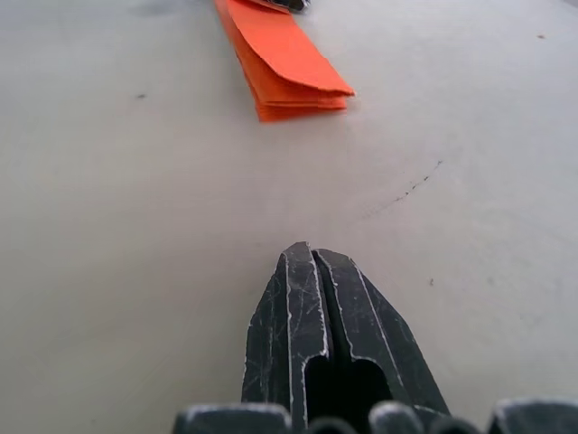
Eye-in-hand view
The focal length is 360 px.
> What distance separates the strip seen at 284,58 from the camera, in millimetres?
About 153 mm.
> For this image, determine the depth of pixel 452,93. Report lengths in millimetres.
About 169 mm.
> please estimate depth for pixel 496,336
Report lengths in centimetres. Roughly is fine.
About 10 cm.
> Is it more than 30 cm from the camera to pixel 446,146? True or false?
False.
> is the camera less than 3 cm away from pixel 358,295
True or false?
False.
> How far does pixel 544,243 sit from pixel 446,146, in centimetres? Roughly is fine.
About 5 cm.
